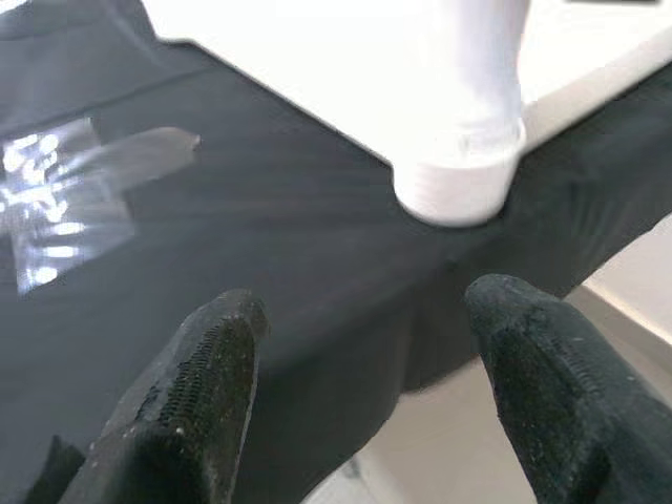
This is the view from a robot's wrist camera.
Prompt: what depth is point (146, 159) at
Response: The depth is 255 millimetres.

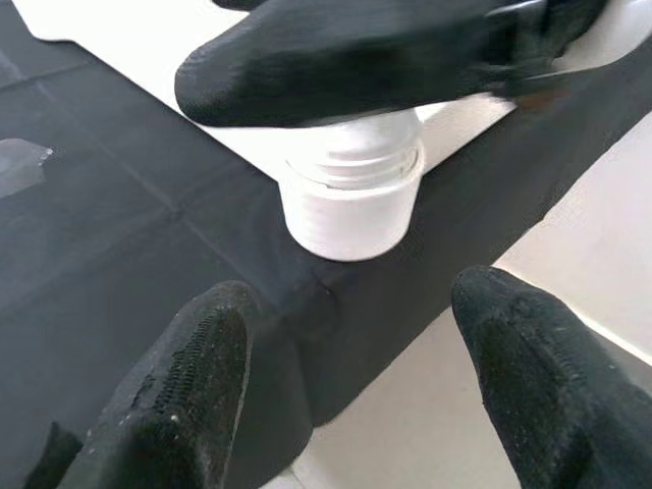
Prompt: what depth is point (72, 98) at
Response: The depth is 288 millimetres.

